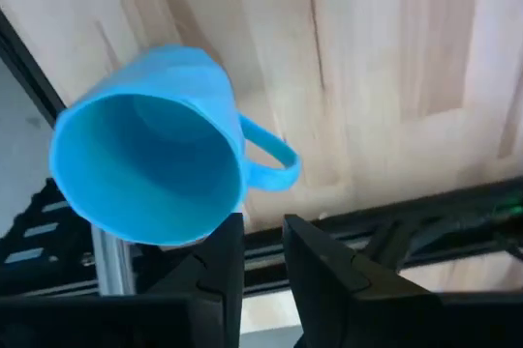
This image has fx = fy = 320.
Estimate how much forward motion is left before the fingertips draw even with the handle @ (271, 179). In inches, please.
Around 2.3 inches forward.
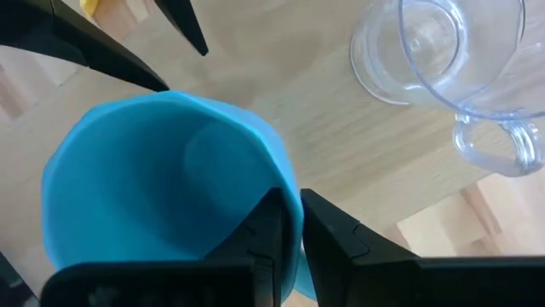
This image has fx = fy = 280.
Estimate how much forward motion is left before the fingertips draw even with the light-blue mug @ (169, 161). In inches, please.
Around 1.7 inches forward.
